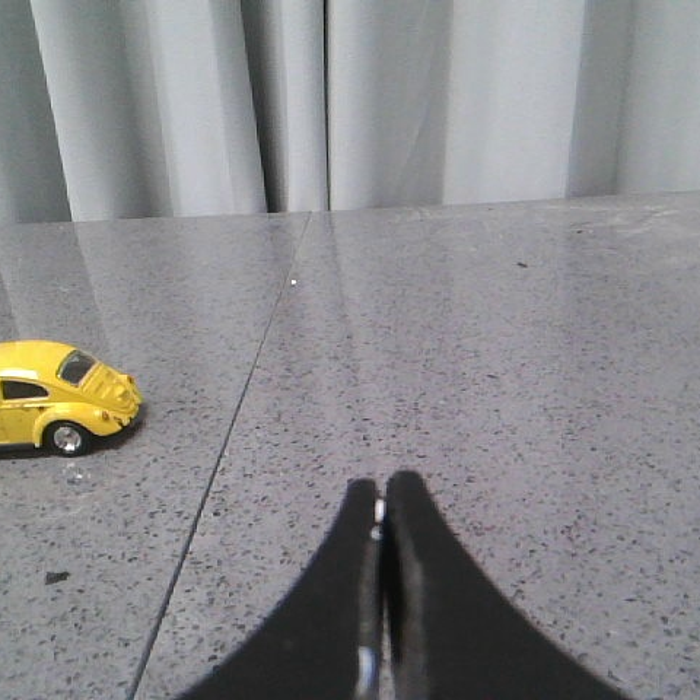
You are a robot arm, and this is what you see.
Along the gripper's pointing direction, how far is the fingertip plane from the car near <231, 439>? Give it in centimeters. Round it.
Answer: 18cm ahead.
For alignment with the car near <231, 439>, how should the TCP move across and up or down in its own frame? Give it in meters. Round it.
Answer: You'd move 0.07m to the left and 0.08m down.
